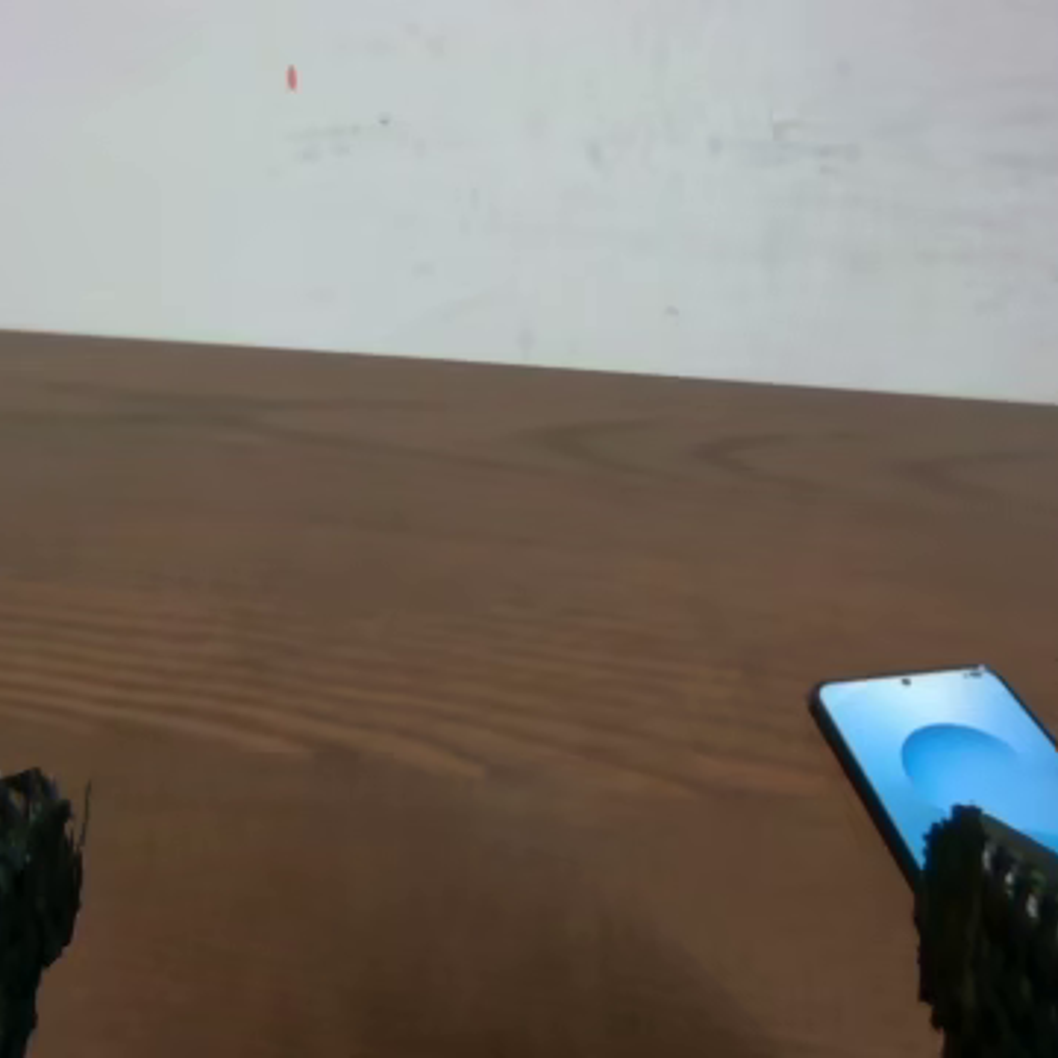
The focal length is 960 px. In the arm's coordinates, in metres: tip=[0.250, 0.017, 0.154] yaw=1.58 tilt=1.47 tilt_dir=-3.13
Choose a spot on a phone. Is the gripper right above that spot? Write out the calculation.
Phone: at (938, 739)
Where the gripper would land: below the picture
Error right in the picture ≈ 0.160 m
Error up in the picture ≈ 0.183 m
Picture right, in the arm's axes = (cos(yaw), sin(yaw)) = (cos(1.58), sin(1.58)) = (-0.009, 1.000)
Picture up, in the arm's axes = (-sin(yaw), cos(yaw)) = (-1.000, -0.009)
Move = error right · picture right + error up · picture up = 0.160 · (-0.009, 1.000) + 0.183 · (-1.000, -0.009) = (-0.184, 0.158) m
New position = tip + move = (0.250, 0.017) + (-0.184, 0.158) = (0.066, 0.175) m
Length of the move = √((-0.184)² + 0.158²) = 0.243 m
Lined up (within 0.02 m)? 0.243 ≥ 0.02, so no
